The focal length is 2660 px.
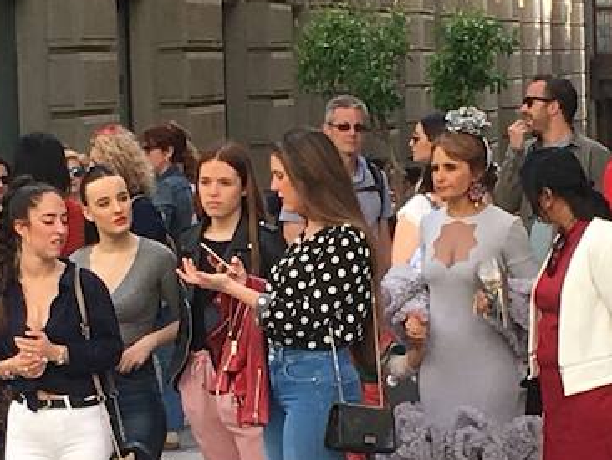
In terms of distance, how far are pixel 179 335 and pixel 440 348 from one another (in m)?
0.99

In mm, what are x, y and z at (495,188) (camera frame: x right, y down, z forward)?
(1083, -238, 15213)

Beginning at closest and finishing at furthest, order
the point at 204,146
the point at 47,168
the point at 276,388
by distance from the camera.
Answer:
the point at 276,388, the point at 47,168, the point at 204,146

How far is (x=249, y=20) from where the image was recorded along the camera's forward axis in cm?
2883

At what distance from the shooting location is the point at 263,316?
29.7 ft

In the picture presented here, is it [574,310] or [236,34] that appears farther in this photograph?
[236,34]

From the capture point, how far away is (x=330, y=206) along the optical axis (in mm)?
9014

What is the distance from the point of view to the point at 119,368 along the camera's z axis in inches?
387

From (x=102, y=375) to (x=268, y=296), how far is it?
0.80 metres

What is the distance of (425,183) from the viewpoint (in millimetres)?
13733

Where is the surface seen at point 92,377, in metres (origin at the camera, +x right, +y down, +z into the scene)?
(-0.76, 0.52, 9.44)

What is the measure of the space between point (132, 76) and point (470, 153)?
1516cm

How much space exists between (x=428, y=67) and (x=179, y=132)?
21238 millimetres

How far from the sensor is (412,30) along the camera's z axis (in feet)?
123

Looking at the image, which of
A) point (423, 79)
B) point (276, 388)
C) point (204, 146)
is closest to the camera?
point (276, 388)

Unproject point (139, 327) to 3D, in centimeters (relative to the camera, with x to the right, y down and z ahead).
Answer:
(-63, 37, 1000)

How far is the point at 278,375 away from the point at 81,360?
758 mm

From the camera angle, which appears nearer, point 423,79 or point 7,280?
point 7,280

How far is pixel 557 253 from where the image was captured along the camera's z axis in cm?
929

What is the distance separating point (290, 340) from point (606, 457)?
1160mm

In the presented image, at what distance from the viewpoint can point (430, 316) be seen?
10064mm

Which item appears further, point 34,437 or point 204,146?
point 204,146

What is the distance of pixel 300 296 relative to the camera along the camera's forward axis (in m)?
8.96
